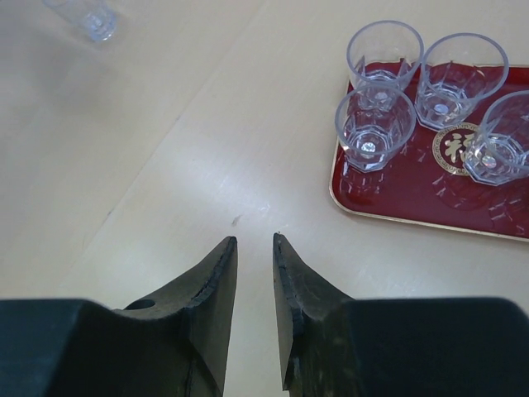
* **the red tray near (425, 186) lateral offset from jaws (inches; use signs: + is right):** 6.2
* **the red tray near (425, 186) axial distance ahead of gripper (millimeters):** 128
